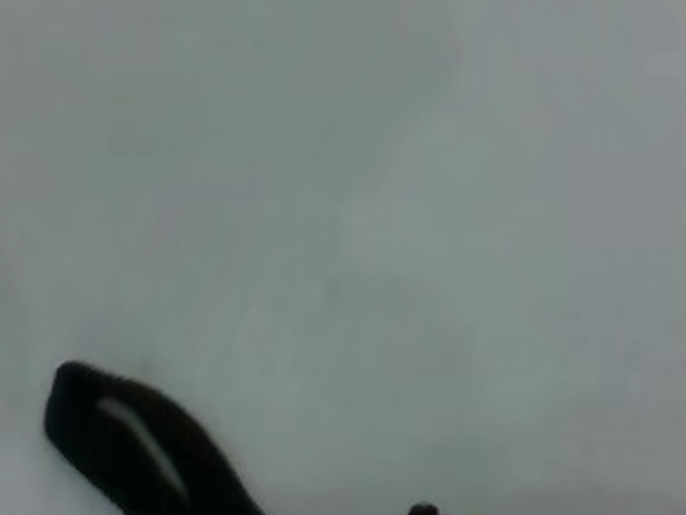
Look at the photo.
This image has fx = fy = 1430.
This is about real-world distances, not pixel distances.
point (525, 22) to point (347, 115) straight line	4 centimeters.
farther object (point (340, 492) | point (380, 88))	Point (380, 88).
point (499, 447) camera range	25 centimeters.
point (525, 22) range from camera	29 centimeters.
